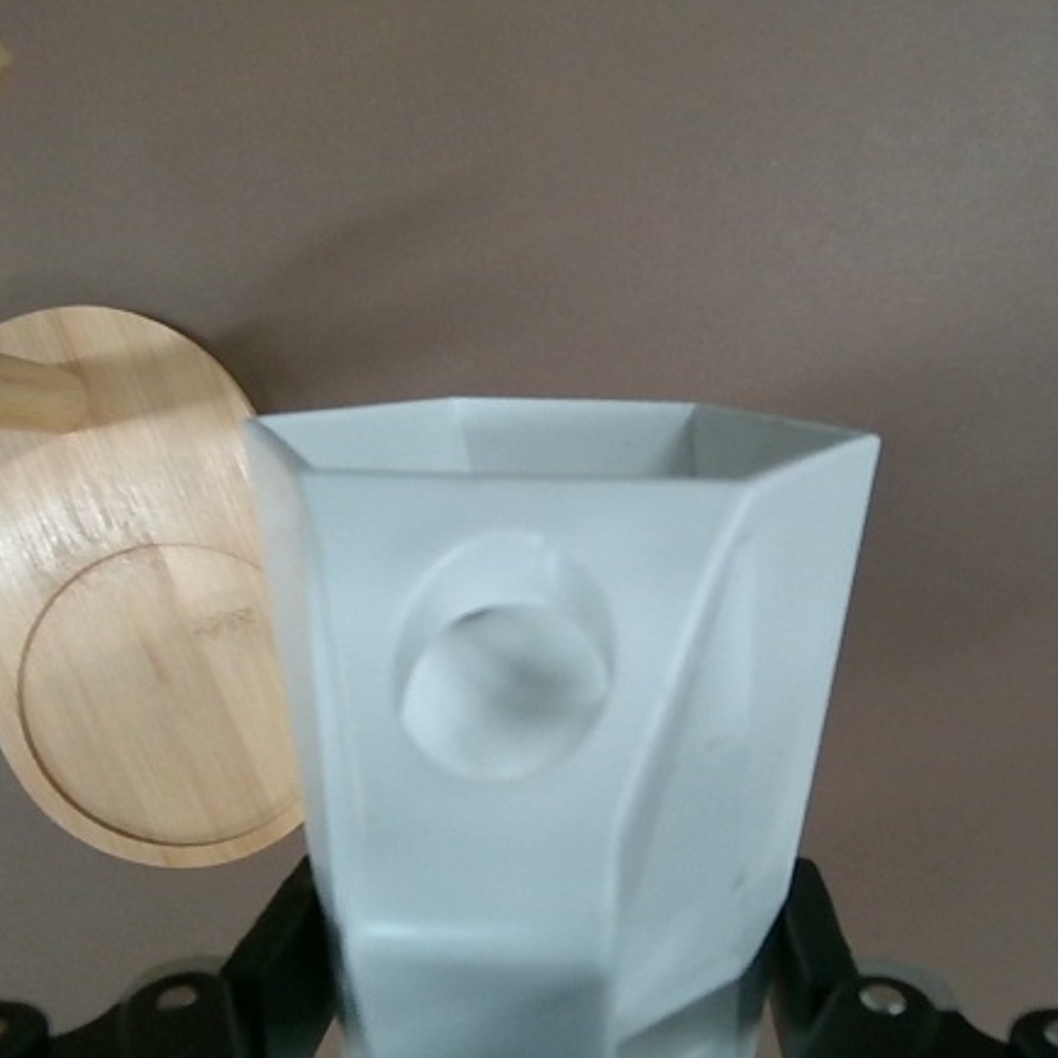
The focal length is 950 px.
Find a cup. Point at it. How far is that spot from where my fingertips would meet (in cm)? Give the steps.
Where the fingertips would meet: at (555, 933), depth ~ 16.4 cm
Cup: at (561, 710), depth ~ 9.9 cm
Ahead = object depth - fingertip depth = 9.9 - 16.4 = -6.5 cm
Right of the fingertips ~ 0.5 cm
Down from the fingertips ~ -4.8 cm
Total distance = sqrt(ahead**2 + right**2 + down**2) = sqrt((-6.5)**2 + 0.5**2 + (-4.8)**2) = 8.1 cm
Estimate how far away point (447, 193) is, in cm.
36.7
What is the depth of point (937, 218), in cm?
39.4
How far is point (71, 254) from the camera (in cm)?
35.2
